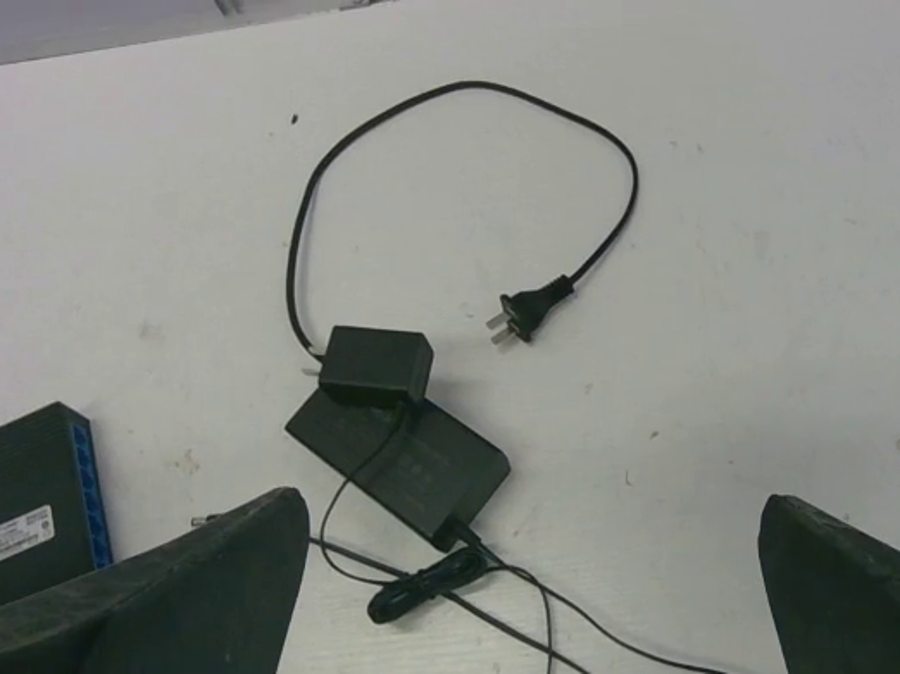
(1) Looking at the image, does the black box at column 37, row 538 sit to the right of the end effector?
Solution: No
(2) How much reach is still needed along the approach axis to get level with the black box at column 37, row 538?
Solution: About 12.4 centimeters
